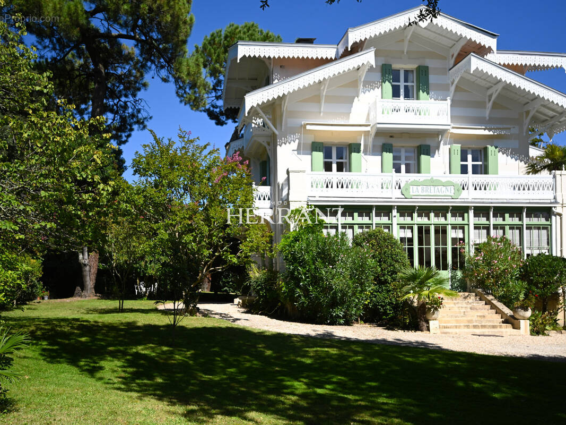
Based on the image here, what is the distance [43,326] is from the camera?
1477 centimetres

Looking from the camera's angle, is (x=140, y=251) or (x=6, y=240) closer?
(x=6, y=240)

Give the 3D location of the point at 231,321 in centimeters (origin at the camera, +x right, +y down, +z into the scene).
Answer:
(-166, 351, 1676)

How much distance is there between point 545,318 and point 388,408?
11593 mm

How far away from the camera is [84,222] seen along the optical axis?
38.6 feet

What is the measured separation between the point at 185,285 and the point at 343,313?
5.16 metres

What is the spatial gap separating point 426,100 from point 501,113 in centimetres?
358

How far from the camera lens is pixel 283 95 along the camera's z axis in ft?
67.0

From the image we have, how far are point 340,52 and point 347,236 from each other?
7846mm

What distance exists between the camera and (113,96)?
106ft

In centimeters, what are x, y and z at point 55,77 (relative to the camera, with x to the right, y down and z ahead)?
(-1238, -731, 2836)

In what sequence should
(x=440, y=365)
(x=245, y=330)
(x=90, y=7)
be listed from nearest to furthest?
(x=440, y=365), (x=245, y=330), (x=90, y=7)

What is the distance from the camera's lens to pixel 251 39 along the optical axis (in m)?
33.5

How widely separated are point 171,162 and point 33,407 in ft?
33.8

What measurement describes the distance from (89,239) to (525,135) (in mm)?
18727

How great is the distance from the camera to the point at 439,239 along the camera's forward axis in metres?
19.7

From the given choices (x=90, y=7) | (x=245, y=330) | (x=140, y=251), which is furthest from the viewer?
(x=90, y=7)

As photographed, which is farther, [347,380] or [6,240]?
[6,240]

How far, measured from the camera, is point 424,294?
619 inches

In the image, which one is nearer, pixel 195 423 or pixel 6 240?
pixel 195 423

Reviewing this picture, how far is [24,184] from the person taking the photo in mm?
10057

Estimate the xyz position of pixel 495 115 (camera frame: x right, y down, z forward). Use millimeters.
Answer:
(9167, -4172, 22405)

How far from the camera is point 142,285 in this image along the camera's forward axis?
2826cm
